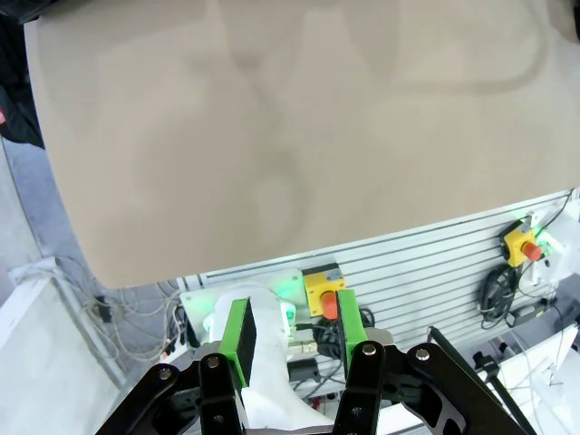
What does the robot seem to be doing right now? It seems to be idle or waiting, with its gripper open and nothing held between the fingers.
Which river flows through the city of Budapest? The Danube flows through Budapest.
Looking at this photo, what's the depth of the ribbed metal panel seen at [436, 258] in millimeters? Just the number. 678
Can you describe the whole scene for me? A camera looks past a black gripper with green-tipped fingers toward a plain beige surface with faint shadows on it. Along the edge of that surface runs a grooved metal panel, with yellow boxes bearing red buttons, cables and white equipment around it. Part of a grey floor with tangled wires shows on the left.
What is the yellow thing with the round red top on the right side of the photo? It looks like an emergency stop button.
